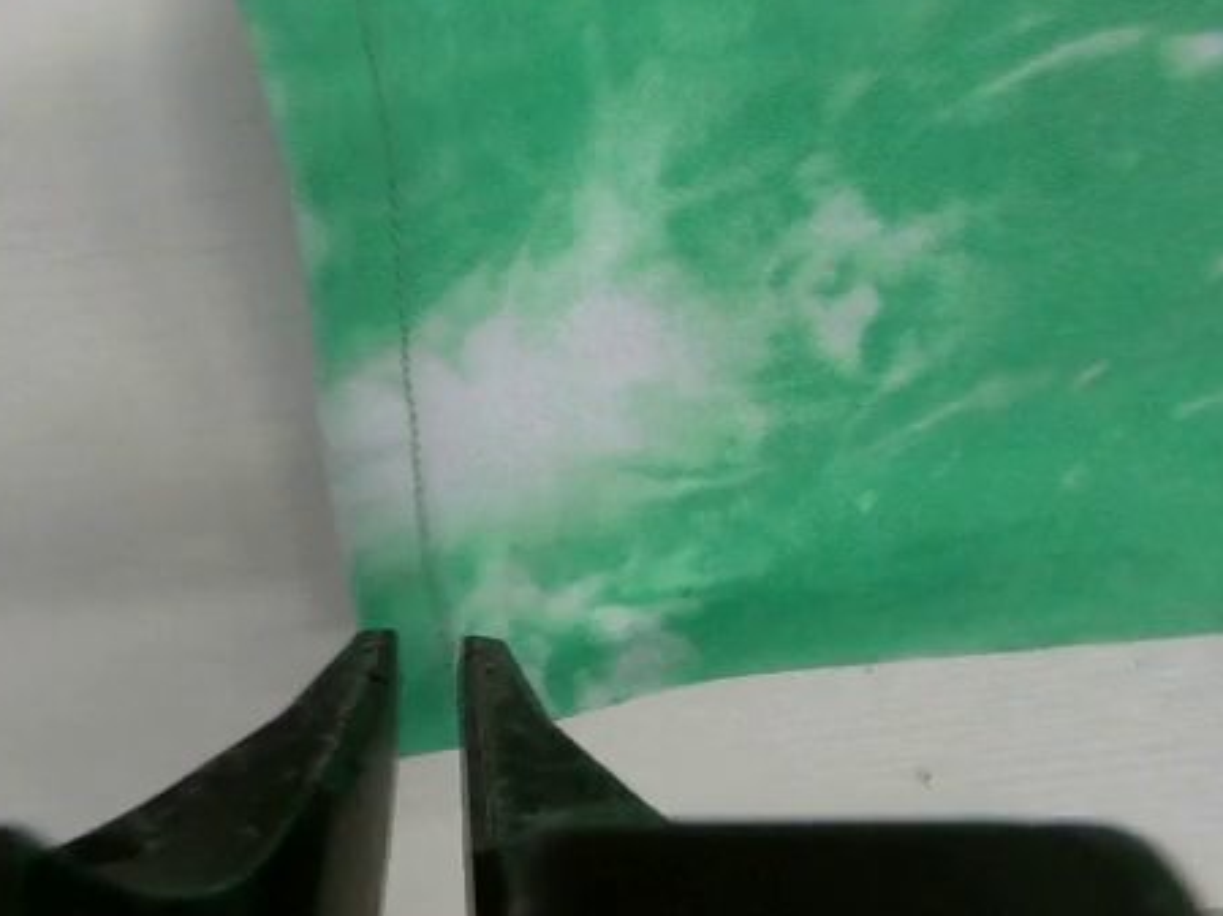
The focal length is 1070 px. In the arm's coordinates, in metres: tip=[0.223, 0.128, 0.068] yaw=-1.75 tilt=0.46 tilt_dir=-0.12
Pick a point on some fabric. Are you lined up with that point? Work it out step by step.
Fabric: at (832, 273)
Where the gripper would land: (443, 554)
Gap right in the image ≈ 0.058 m
Gap up in the image ≈ 0.048 m
Image right, in the arm's axes = (cos(yaw), sin(yaw)) = (cos(-1.75), sin(-1.75)) = (-0.178, -0.984)
Image up, in the arm's axes = (-sin(yaw), cos(yaw)) = (0.984, -0.178)
Move = gap right × image right + gap up × image up = 0.058 × (-0.178, -0.984) + 0.048 × (0.984, -0.178) = (0.037, -0.066) m
New position = tip + move = (0.223, 0.128) + (0.037, -0.066) = (0.260, 0.062) m
Distance to move = √(0.037² + (-0.066)²) = 0.076 m
Lined up (within 0.02 m)? 0.076 ≥ 0.02, so no
